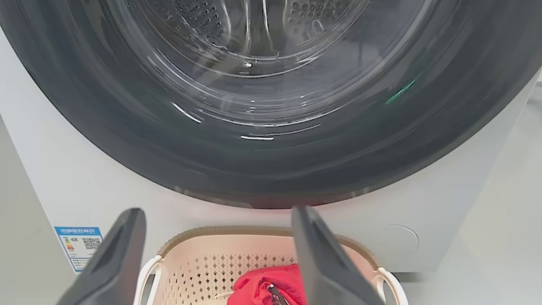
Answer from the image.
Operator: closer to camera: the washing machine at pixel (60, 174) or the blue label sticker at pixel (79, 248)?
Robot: The washing machine
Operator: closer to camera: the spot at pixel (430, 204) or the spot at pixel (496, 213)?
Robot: The spot at pixel (430, 204)
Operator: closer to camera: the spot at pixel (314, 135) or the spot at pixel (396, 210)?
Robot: The spot at pixel (314, 135)
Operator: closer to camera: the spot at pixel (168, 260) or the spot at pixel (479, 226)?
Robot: The spot at pixel (168, 260)
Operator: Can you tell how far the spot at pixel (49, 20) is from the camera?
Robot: 30.4 cm
